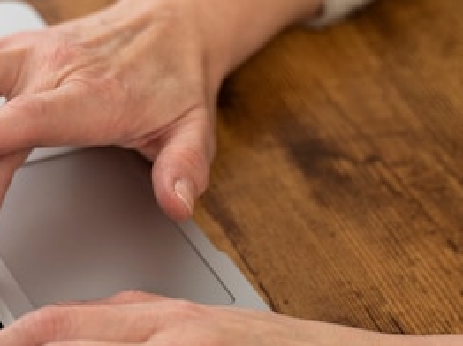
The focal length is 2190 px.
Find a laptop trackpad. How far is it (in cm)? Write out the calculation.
Location: (98, 232)
Opposite edges: (6, 200), (232, 297)
Size in pixels = sqrt((232 - 6)^2 + (297 - 200)^2) = 246 px
True size ≈ 12.4 cm
Distance from the camera = focal length * true size / size in pixels = 2190 * 12.4 / 246 = 110.4 cm
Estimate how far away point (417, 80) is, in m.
1.216
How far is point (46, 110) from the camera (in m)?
1.103
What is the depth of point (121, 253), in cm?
109.4
